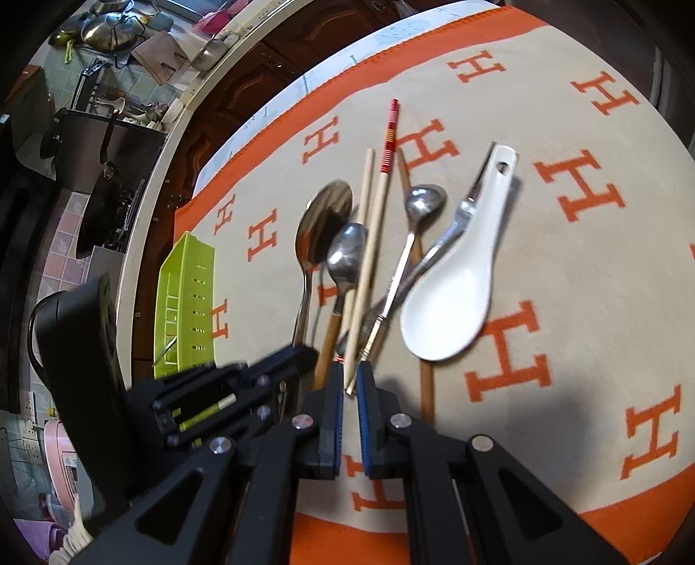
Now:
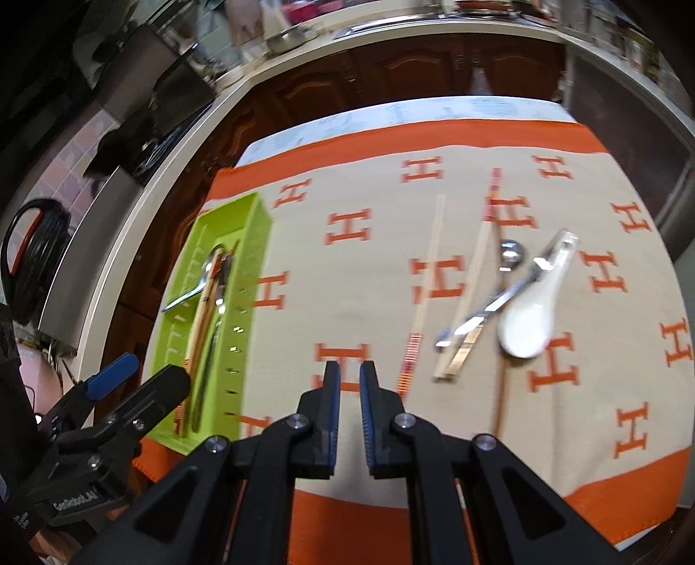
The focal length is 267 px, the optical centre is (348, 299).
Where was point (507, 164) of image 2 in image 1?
[414, 88]
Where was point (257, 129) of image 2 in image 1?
[214, 149]
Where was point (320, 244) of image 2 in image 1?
[244, 262]
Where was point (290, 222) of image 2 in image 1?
[224, 246]
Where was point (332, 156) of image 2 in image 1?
[250, 161]
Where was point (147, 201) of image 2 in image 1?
[127, 263]
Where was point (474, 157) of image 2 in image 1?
[375, 97]
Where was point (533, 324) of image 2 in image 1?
[460, 302]
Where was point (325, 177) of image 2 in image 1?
[244, 187]
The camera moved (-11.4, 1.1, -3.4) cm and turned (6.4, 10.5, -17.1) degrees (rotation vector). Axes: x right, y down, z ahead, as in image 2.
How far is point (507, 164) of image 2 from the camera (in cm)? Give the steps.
Same point in image 1: (414, 88)
Lens distortion: too large to triangulate
Depth ~ 24.8 cm
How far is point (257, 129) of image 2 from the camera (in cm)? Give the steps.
Same point in image 1: (214, 149)
Lens distortion: too large to triangulate
Depth ~ 72.6 cm
